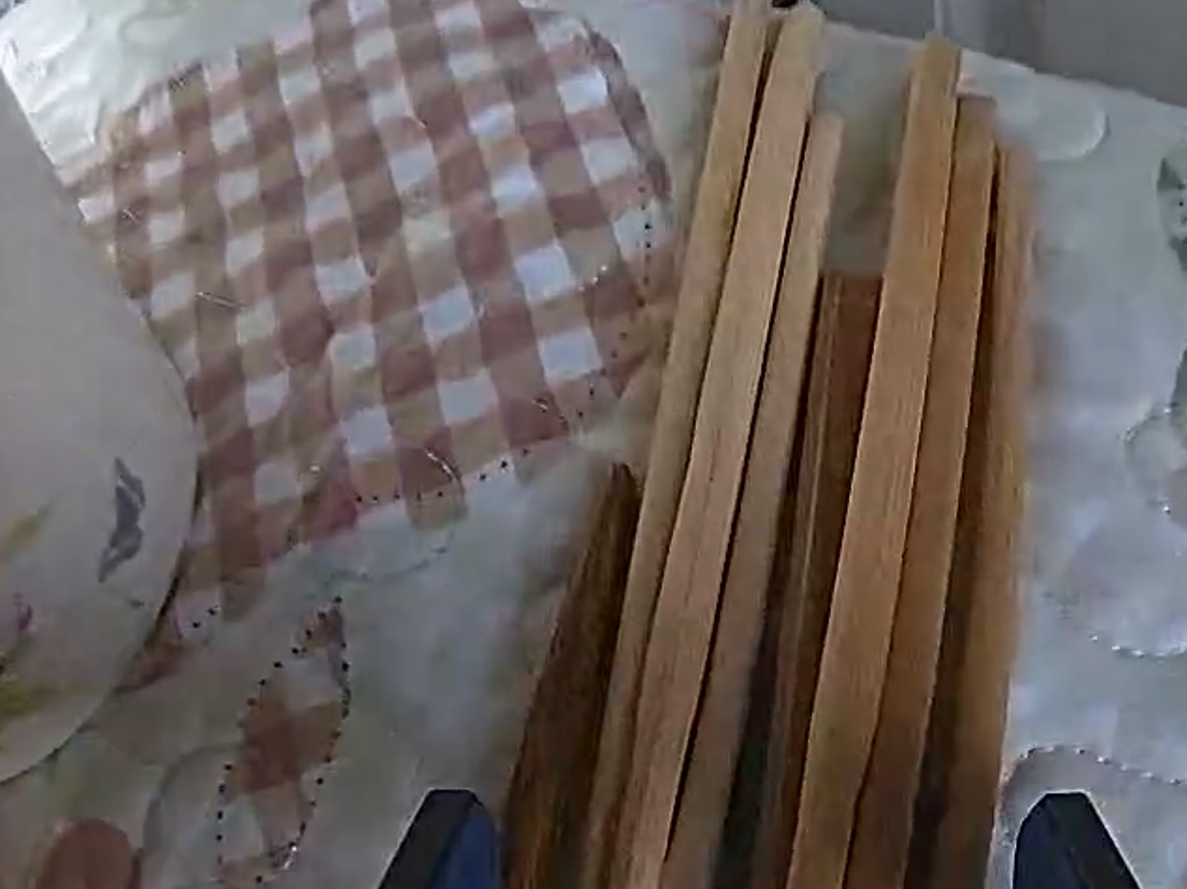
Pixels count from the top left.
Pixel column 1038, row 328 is 0 millimeters above the table.
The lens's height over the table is 139 millimeters.
